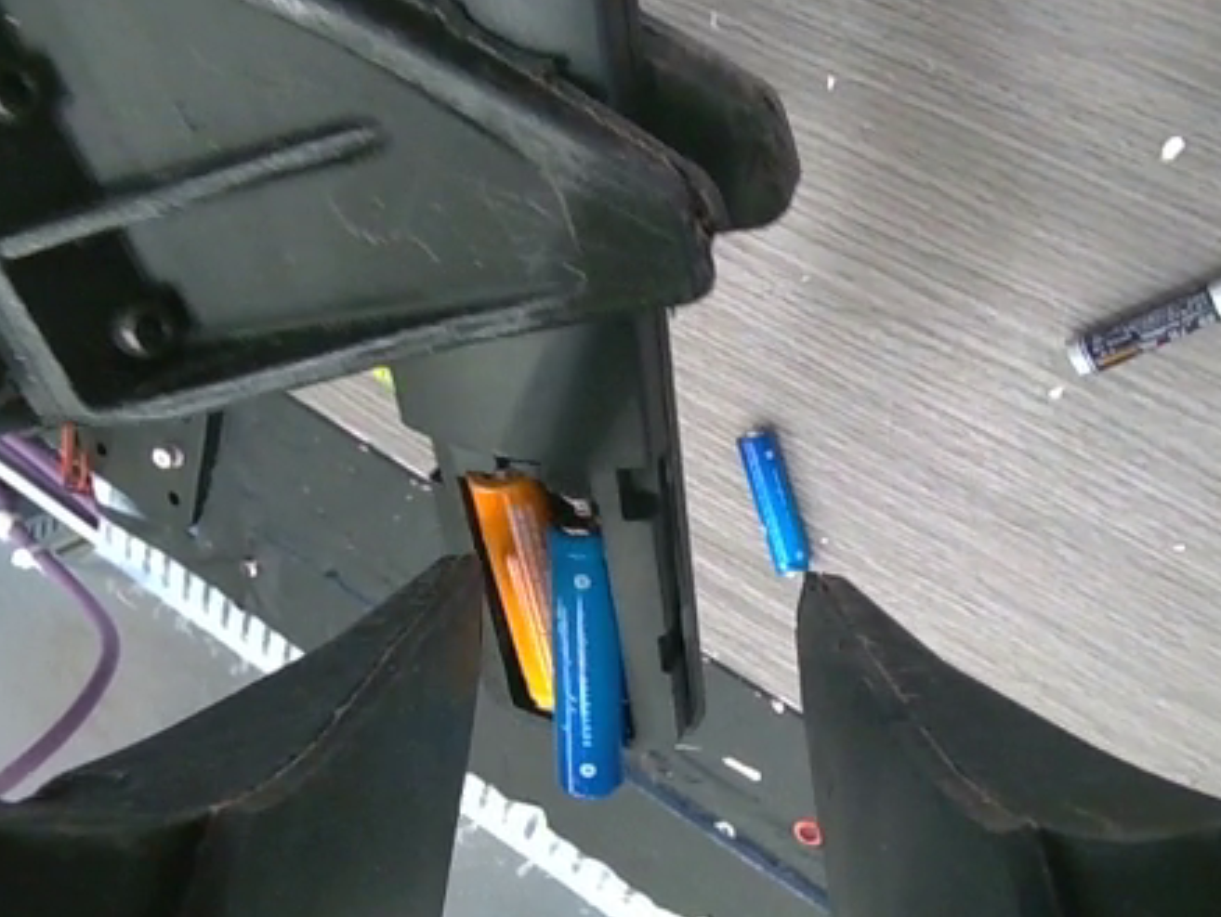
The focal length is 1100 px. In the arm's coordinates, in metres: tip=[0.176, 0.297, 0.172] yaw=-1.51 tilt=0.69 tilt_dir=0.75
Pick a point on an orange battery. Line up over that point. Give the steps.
Orange battery: pixel (508, 586)
Going straight down, the gripper lands at: (636, 590)
Offset right in the picture ≈ -0.020 m
Offset up in the picture ≈ -0.004 m
Picture right, in the arm's axes = (cos(yaw), sin(yaw)) = (cos(-1.51), sin(-1.51)) = (0.061, -0.998)
Picture up, in the arm's axes = (-sin(yaw), cos(yaw)) = (0.998, 0.061)
Move = offset right × picture right + offset up × picture up = -0.020 × (0.061, -0.998) + (-0.004) × (0.998, 0.061) = (-0.005, 0.020) m
New position = tip + move = (0.176, 0.297) + (-0.005, 0.020) = (0.171, 0.317) m
Length of the move = √((-0.005)² + 0.020²) = 0.021 m
Lined up already (within 0.02 m)? 0.021 ≥ 0.02, so no
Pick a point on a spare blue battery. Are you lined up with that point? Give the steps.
Spare blue battery: pixel (773, 500)
Going straight down, the gripper lands at: (636, 590)
Offset right in the picture ≈ -0.037 m (as if seen from straight overhead; perspective puts the point's pixel right of the landing spot)
Offset up in the picture ≈ -0.049 m (as if seen from straight overhead; perspective puts the point's pixel above the landing spot)
Picture right, in the arm's axes = (cos(yaw), sin(yaw)) = (cos(-1.51), sin(-1.51)) = (0.061, -0.998)
Picture up, in the arm's axes = (-sin(yaw), cos(yaw)) = (0.998, 0.061)
Move = offset right × picture right + offset up × picture up = -0.037 × (0.061, -0.998) + (-0.049) × (0.998, 0.061) = (-0.051, 0.034) m
New position = tip + move = (0.176, 0.297) + (-0.051, 0.034) = (0.125, 0.331) m
Length of the move = √((-0.051)² + 0.034²) = 0.061 m
Lined up (within 0.02 m)? 0.061 ≥ 0.02, so no
